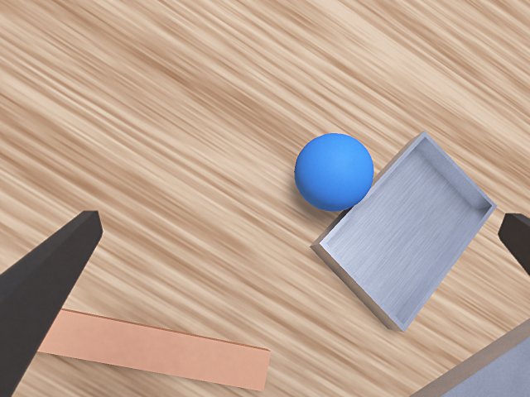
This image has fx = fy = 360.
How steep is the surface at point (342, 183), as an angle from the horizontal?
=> 35 deg
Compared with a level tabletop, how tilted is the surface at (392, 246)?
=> 0 deg
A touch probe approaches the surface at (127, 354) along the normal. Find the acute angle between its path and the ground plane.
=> 90 deg
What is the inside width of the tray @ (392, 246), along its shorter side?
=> 5.5 cm
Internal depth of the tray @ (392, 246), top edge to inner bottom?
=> 1.2 cm
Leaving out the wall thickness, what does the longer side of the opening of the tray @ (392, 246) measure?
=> 9.0 cm
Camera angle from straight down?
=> 19 deg
